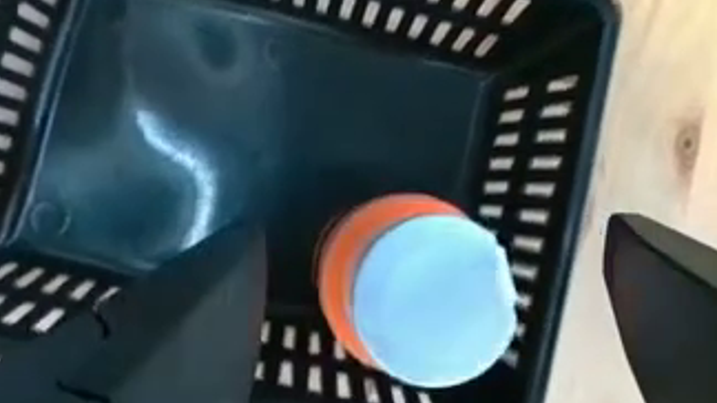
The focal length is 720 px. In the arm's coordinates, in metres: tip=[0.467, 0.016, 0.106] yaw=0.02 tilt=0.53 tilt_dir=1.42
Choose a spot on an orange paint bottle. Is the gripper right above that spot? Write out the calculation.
Orange paint bottle: at (419, 293)
Spot straight below the gripper: (449, 257)
Gap right in the image ~ -0.005 m
Gap up in the image ~ -0.006 m
Image right, in the arm's axes = (cos(yaw), sin(yaw)) = (cos(0.02), sin(0.02)) = (1.000, 0.020)
Image up, in the arm's axes = (-sin(yaw), cos(yaw)) = (-0.020, 1.000)
Move = gap right * image right + gap up * image up = -0.005 * (1.000, 0.020) + (-0.006) * (-0.020, 1.000) = (-0.005, -0.006) m
New position = tip + move = (0.467, 0.016) + (-0.005, -0.006) = (0.462, 0.010) m
Length of the move = sqrt((-0.005)**2 + (-0.006)**2) = 0.008 m
Lined up (within 0.02 m)? 0.008 < 0.02, so yes
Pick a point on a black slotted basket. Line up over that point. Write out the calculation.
Black slotted basket: at (12, 27)
Spot straight below the gripper: (449, 257)
Gap right in the image ~ -0.099 m
Gap up in the image ~ 0.056 m
Image right, in the arm's axes = (cos(yaw), sin(yaw)) = (cos(0.02), sin(0.02)) = (1.000, 0.020)
Image up, in the arm's axes = (-sin(yaw), cos(yaw)) = (-0.020, 1.000)
Move = gap right * image right + gap up * image up = -0.099 * (1.000, 0.020) + 0.056 * (-0.020, 1.000) = (-0.100, 0.054) m
New position = tip + move = (0.467, 0.016) + (-0.100, 0.054) = (0.367, 0.070) m
Length of the move = sqrt((-0.100)**2 + 0.054**2) = 0.114 m
Lined up before the move (within 0.02 m)? 0.114 >= 0.02, so no
